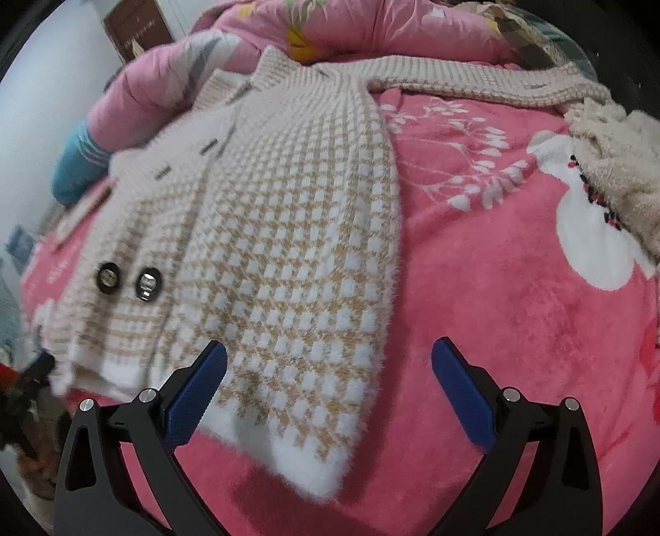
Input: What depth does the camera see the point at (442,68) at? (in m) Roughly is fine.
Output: 0.26
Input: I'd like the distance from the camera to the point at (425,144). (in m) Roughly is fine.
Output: 0.18
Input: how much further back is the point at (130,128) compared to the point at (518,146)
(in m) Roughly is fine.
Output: 0.32
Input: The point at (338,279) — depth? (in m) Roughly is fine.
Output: 0.12
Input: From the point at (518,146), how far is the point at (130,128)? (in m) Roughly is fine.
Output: 0.87
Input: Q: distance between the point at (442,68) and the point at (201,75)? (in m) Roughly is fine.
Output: 0.56
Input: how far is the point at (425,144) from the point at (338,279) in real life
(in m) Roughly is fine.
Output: 0.15
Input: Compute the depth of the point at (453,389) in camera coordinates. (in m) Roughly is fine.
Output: 0.08
